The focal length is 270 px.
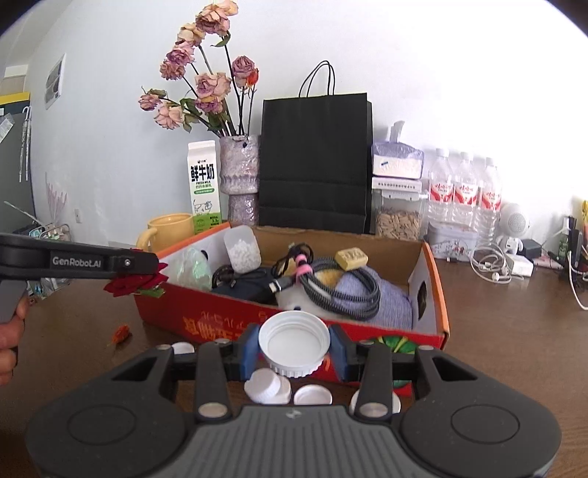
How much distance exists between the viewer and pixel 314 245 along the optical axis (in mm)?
419

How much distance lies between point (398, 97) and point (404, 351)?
0.59 meters

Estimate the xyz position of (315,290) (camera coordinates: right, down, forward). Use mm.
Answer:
(19, 22, 241)

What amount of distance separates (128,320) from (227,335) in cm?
16.4

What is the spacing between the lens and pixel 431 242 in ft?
1.63

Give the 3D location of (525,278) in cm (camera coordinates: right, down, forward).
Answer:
(45.7, 2.6, 39.6)

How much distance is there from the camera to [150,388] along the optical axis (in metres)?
0.06

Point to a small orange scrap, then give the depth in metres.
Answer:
[121, 333], 0.260 metres

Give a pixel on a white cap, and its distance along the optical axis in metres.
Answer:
[294, 340], 0.137 metres

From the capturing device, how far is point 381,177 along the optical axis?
18.65 inches

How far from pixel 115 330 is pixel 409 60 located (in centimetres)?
77.4

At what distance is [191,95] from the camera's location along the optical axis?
27.86 inches

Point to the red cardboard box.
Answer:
(430, 294)

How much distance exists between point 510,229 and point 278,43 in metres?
0.75

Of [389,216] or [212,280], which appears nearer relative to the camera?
[212,280]

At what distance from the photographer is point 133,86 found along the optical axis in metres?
0.77

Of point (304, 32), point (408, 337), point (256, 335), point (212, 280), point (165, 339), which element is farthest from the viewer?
point (304, 32)

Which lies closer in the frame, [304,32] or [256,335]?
[256,335]

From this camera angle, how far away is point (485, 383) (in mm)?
57

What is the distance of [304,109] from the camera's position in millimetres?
529
